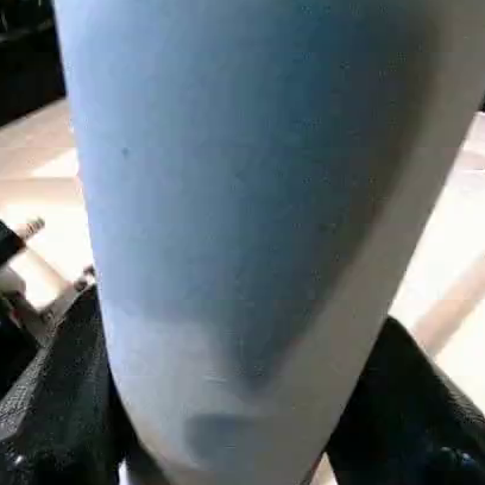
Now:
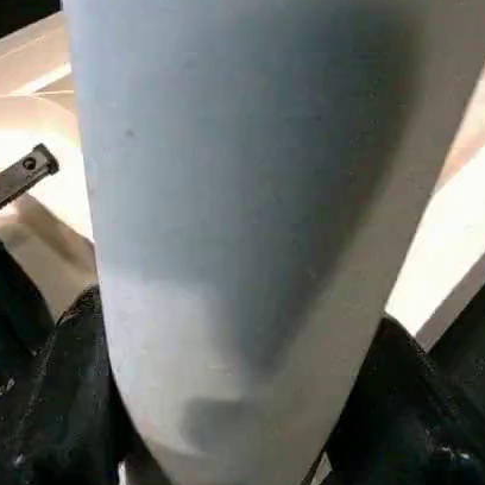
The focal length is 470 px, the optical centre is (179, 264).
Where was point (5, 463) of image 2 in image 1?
on the gripper
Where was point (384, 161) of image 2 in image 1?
on the gripper
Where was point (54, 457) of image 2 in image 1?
on the gripper
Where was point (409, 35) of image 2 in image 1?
on the gripper
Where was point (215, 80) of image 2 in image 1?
out of view
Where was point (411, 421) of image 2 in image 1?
on the gripper
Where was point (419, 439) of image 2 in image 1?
on the gripper
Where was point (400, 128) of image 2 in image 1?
on the gripper
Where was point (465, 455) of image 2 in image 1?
on the gripper
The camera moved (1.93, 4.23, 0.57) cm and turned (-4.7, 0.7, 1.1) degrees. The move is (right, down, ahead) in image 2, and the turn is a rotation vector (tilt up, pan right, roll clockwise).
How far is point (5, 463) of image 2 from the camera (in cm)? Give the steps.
Same point in image 1: it moves with the camera, so can't triangulate
Estimated depth ~ 5.9 cm
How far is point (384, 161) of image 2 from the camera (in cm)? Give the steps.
Same point in image 1: it moves with the camera, so can't triangulate
Estimated depth ~ 4.6 cm
